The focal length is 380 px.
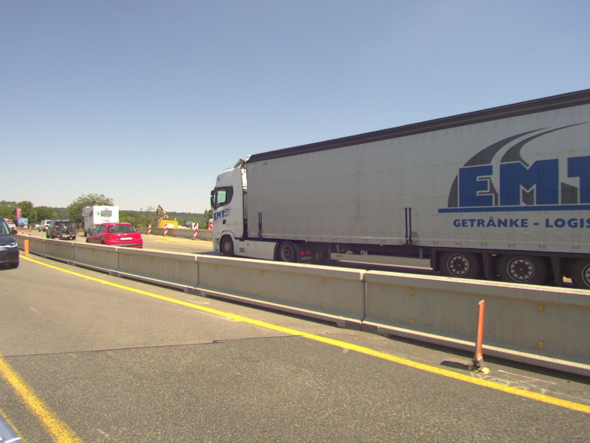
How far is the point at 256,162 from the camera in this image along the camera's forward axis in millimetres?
15201

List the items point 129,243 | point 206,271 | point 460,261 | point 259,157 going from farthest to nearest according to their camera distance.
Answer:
point 129,243, point 259,157, point 460,261, point 206,271

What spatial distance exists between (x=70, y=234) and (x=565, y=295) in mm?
32151

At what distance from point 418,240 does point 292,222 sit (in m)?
4.49

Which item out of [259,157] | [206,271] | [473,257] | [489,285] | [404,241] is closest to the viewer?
[489,285]

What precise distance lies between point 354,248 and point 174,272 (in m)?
5.50

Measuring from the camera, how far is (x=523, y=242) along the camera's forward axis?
8.24 metres

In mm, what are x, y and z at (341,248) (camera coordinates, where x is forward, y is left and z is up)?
(11857, -1421, -802)

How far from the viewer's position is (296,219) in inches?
501

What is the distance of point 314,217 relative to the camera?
12.2m

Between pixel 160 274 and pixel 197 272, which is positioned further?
pixel 160 274

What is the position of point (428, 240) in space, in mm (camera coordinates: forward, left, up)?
(9606, -3328, -467)

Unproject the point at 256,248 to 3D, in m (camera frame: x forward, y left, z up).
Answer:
(14.30, 1.45, -0.99)

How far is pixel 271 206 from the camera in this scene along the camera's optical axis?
13606 mm

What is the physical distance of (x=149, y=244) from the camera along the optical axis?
1692 cm

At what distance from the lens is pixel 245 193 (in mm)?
14837

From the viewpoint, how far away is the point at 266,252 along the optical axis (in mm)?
13864

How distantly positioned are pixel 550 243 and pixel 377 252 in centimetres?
421

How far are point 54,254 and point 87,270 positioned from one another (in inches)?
162

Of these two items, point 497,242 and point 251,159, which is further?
point 251,159

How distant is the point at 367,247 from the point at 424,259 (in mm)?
2260

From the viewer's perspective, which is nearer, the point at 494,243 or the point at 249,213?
the point at 494,243

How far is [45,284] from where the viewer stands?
9.60 metres
